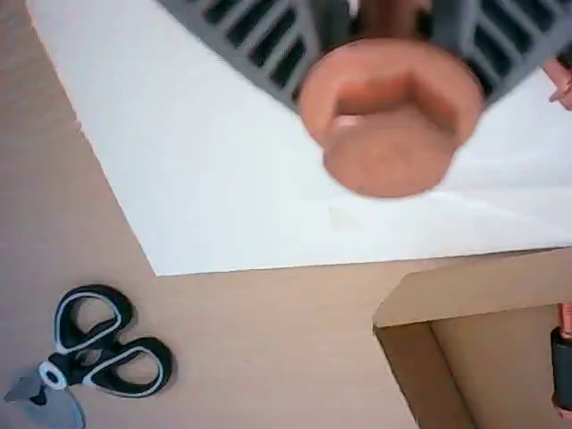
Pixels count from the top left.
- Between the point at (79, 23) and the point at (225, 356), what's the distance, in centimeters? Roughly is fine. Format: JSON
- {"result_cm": 26}
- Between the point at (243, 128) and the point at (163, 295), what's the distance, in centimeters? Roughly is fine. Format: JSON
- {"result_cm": 15}
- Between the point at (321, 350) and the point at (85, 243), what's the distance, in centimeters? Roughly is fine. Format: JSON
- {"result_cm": 21}
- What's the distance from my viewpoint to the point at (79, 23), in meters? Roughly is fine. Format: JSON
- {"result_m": 0.28}
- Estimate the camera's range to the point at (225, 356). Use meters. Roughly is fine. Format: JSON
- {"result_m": 0.32}
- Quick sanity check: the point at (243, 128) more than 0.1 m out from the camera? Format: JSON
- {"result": true}
